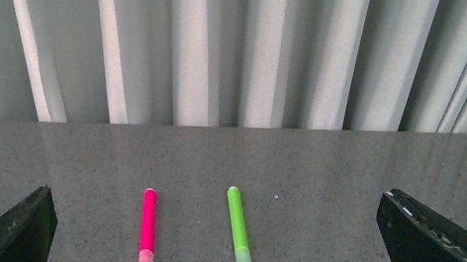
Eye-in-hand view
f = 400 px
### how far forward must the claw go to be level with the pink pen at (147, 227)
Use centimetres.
24 cm in the pointing direction.

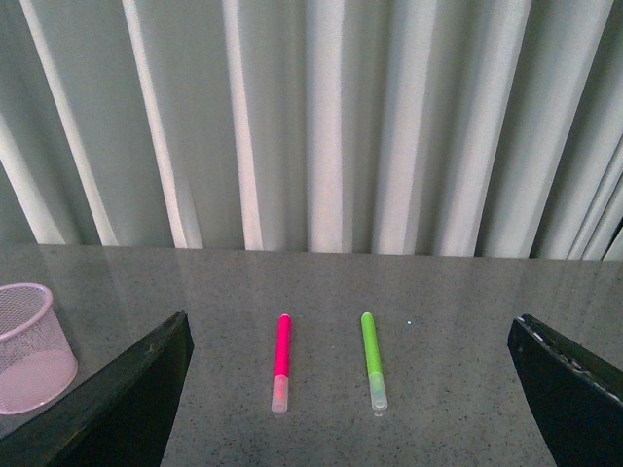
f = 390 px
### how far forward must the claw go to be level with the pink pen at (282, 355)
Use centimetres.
24 cm in the pointing direction.

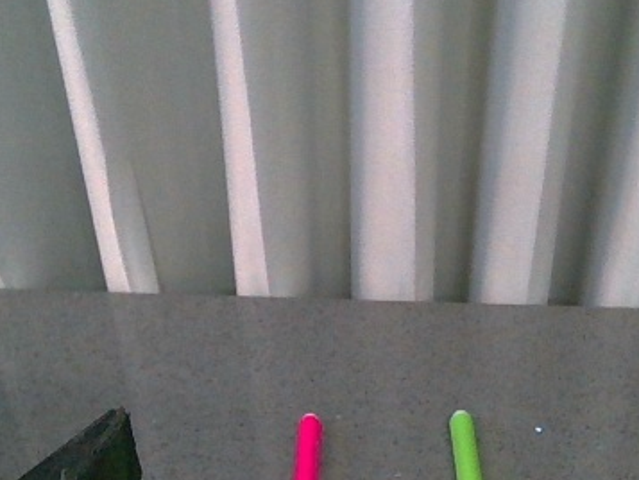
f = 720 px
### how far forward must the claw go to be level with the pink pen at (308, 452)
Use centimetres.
27 cm in the pointing direction.

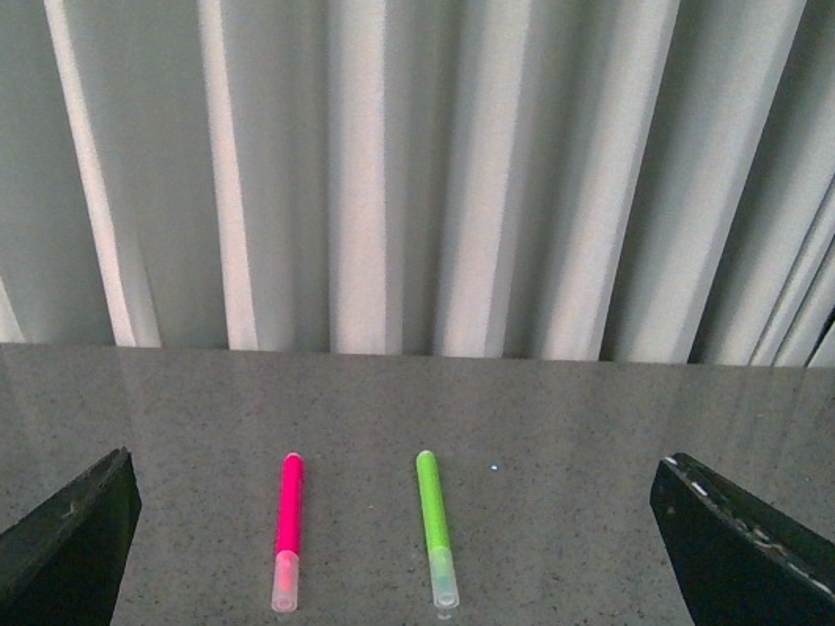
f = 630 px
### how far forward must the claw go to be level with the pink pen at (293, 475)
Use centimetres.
28 cm in the pointing direction.

